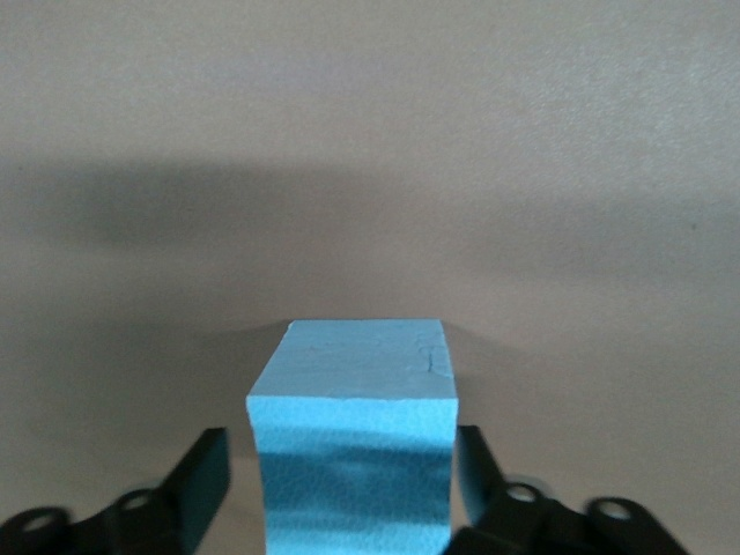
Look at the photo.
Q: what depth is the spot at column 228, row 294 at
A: 17.6 cm.
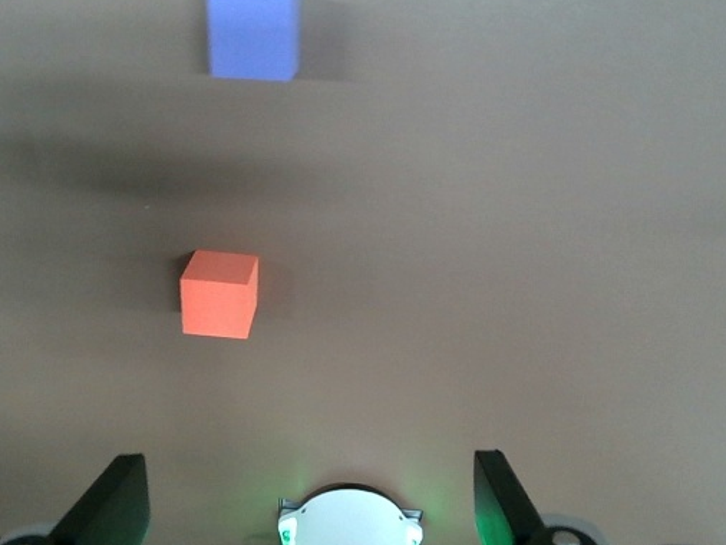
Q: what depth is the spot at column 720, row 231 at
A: 53.3 cm.
